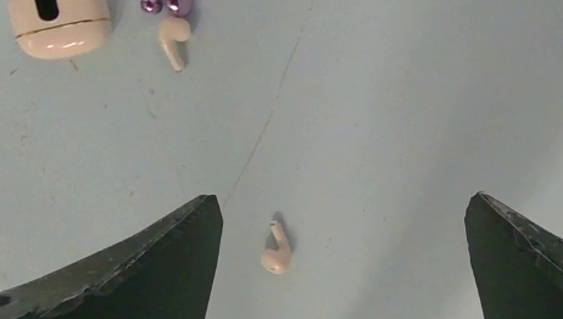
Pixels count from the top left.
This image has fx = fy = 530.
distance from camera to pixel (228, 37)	31.2 cm
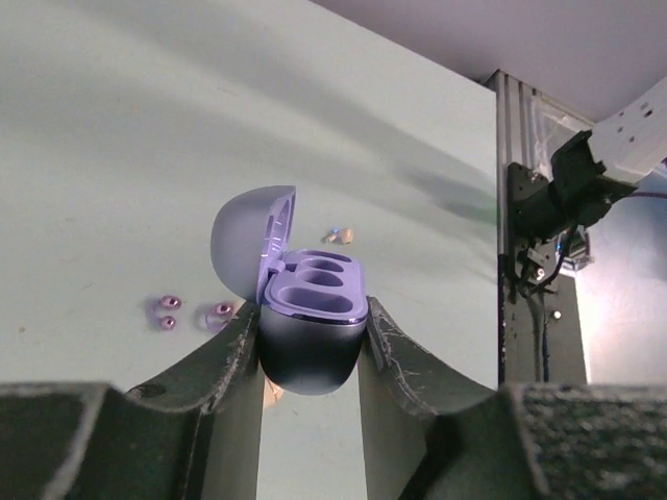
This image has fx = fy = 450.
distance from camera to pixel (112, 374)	35.6 cm
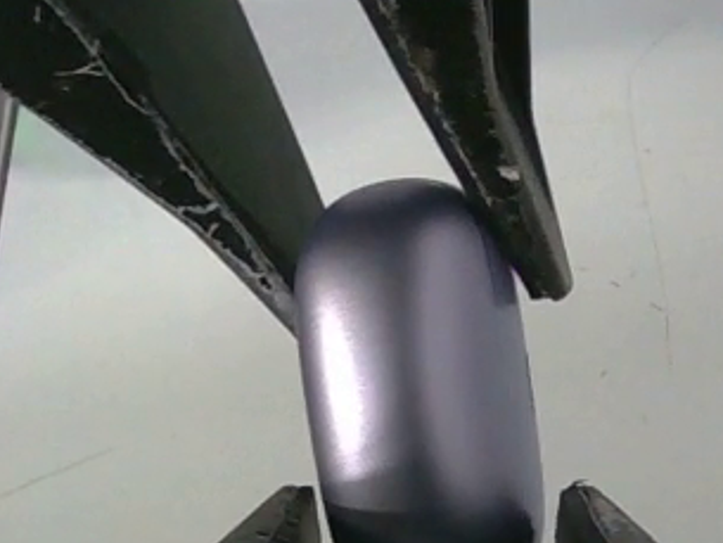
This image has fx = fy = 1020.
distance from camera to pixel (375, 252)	13.4 cm
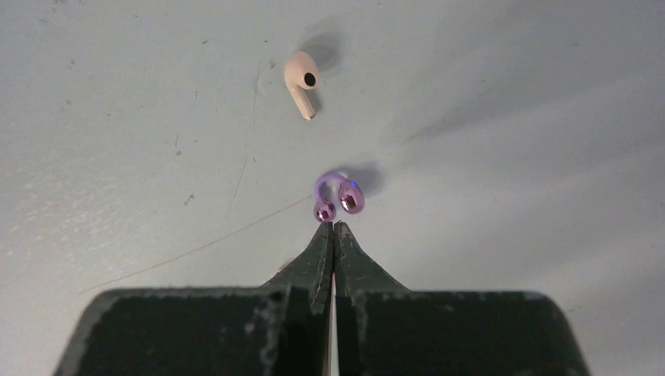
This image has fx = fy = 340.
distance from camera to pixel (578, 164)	20.5 cm
